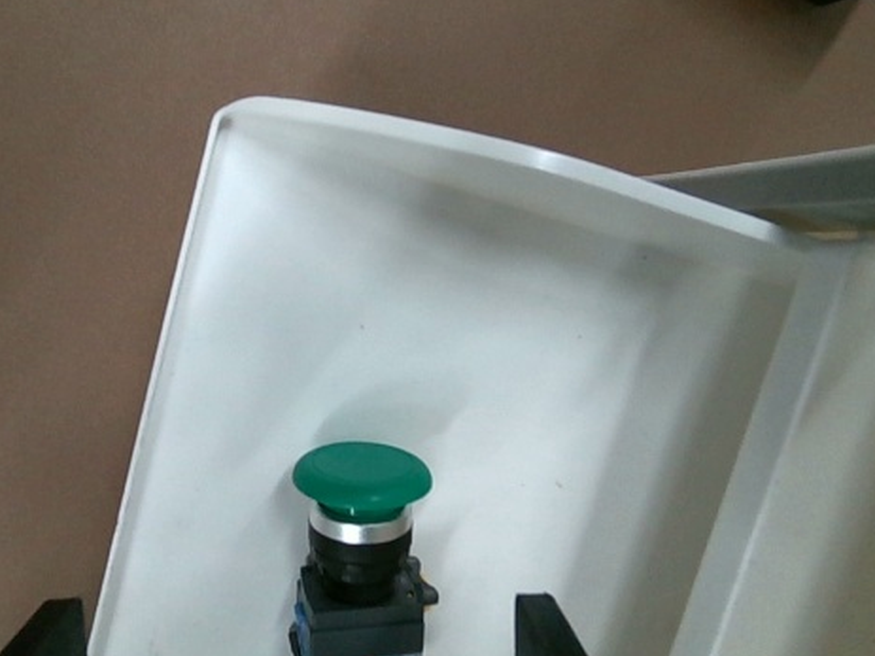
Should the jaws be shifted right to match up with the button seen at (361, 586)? yep
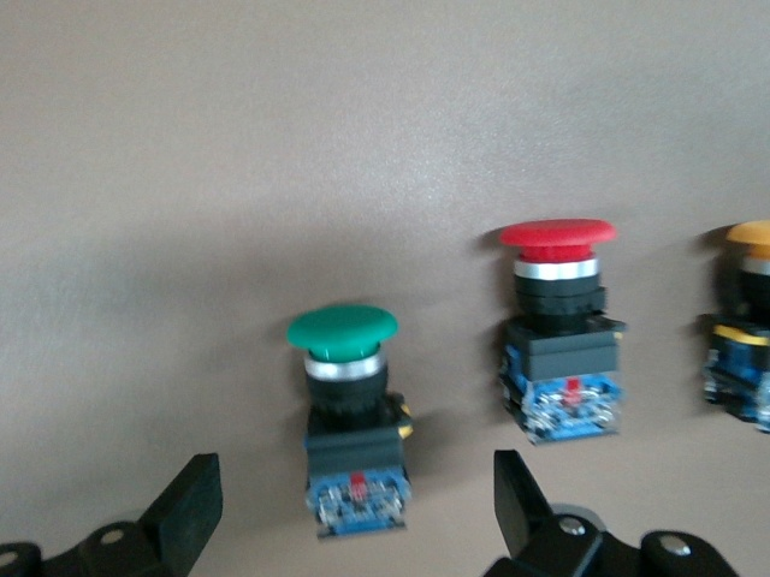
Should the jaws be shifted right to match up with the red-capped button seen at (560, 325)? yep
